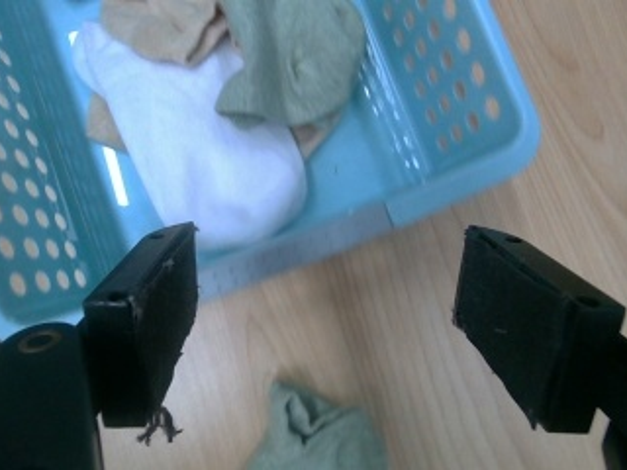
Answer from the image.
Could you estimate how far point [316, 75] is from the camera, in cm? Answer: 20.0 centimeters
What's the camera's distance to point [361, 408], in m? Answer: 0.231 meters
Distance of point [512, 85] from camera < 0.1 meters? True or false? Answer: False
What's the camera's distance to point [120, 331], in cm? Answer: 6.6 centimeters
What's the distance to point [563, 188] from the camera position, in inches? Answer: 9.9 inches
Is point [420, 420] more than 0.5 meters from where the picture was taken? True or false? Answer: False
